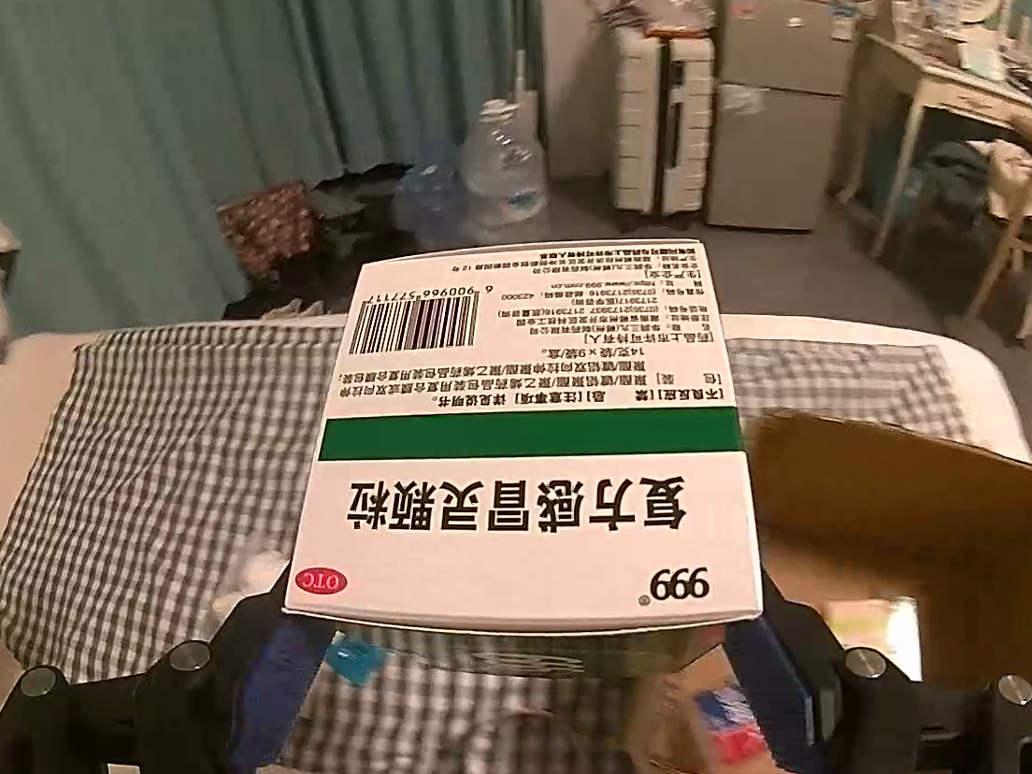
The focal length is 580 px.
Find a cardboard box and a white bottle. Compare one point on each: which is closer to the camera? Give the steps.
Cardboard box: pixel (527, 489), depth ≈ 7.9 cm
White bottle: pixel (501, 160), depth ≈ 147.4 cm
Comparison: 7.9 < 147.4
Closer to the camera: cardboard box
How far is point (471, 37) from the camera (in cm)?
170.9
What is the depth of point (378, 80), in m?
1.84
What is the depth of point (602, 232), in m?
1.75
